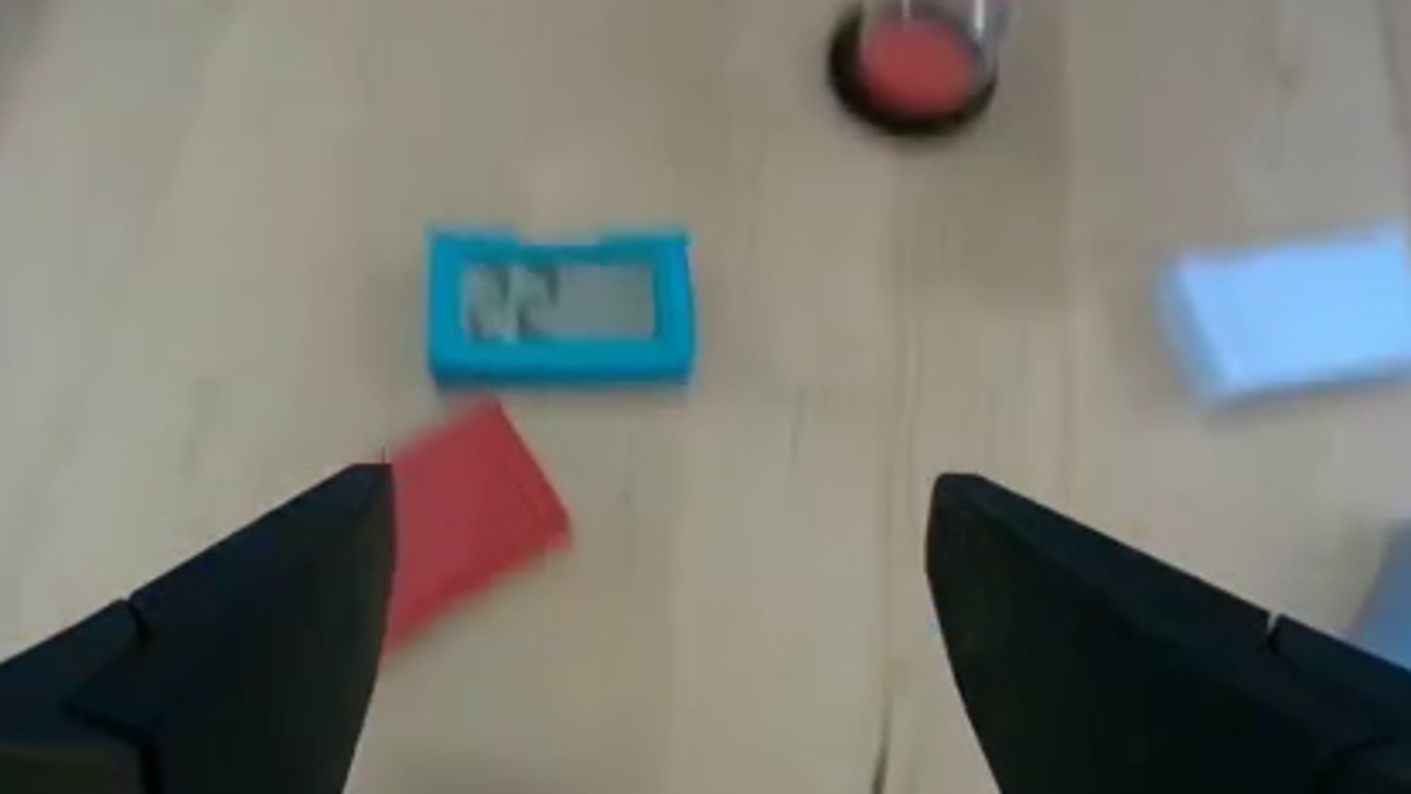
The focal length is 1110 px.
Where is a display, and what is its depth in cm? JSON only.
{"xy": [553, 304], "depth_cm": 26.3}
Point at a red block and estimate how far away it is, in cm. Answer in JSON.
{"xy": [472, 512], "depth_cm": 23.8}
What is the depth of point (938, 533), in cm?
10.4
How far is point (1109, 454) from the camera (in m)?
0.27
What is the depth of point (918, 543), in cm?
25.6
